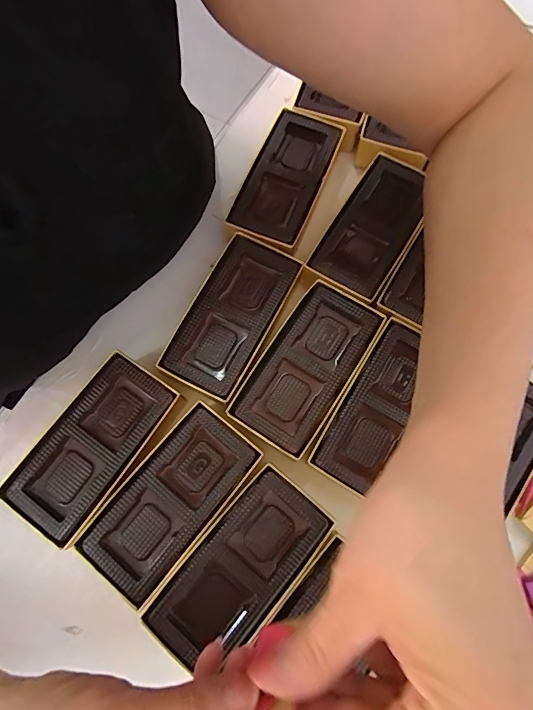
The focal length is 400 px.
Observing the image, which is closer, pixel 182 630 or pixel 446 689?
pixel 446 689

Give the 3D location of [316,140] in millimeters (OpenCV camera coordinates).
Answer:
(40, -173, 322)

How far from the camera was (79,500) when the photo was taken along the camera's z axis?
253 millimetres

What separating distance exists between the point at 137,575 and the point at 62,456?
8.8 cm

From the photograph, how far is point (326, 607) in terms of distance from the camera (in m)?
0.150

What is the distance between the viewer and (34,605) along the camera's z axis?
0.856 ft

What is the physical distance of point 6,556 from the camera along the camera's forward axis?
27.2cm

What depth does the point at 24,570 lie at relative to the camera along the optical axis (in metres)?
0.269

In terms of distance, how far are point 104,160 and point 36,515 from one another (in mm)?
223

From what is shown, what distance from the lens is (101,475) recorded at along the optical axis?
0.257 m

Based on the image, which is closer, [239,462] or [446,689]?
[446,689]

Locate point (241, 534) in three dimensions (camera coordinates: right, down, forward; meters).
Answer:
(-0.015, 0.110, 0.246)

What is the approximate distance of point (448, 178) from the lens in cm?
21.0

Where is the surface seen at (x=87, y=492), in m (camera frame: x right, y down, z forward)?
(-0.113, 0.087, 0.254)

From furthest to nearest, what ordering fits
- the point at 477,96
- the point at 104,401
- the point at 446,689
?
the point at 104,401, the point at 477,96, the point at 446,689

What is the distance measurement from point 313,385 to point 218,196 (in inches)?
7.16

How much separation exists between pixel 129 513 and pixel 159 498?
0.80 inches

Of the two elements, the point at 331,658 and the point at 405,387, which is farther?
the point at 405,387

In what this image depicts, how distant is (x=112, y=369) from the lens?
0.269 meters

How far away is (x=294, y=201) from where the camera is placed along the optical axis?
305 millimetres

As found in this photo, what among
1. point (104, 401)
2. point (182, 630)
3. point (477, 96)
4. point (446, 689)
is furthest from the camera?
point (104, 401)

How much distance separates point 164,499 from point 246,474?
53 mm

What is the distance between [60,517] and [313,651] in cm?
17.6
